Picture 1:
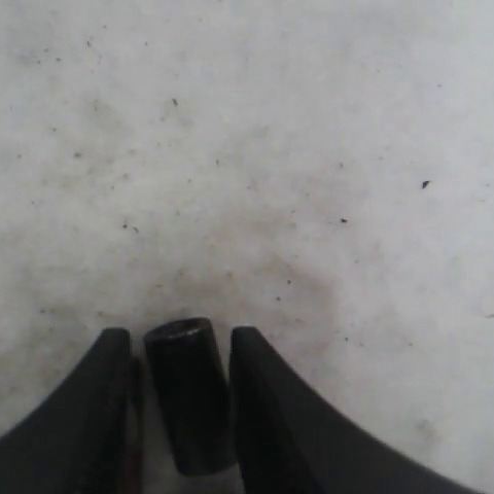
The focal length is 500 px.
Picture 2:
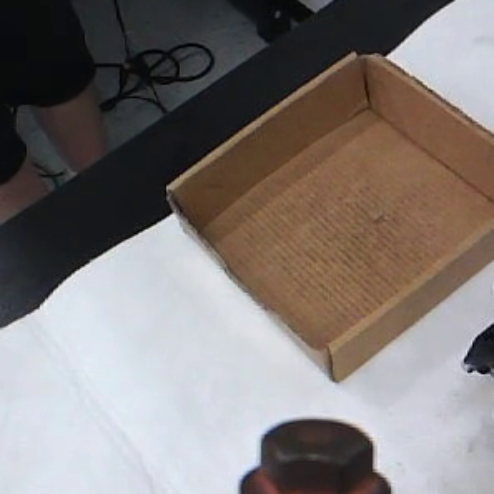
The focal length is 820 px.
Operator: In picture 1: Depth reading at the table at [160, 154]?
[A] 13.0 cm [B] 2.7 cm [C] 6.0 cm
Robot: A
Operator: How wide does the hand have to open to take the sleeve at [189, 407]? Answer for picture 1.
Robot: 1.6 cm
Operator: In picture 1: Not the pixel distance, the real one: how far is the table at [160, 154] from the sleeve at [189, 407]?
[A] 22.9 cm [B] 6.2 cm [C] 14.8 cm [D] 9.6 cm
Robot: B
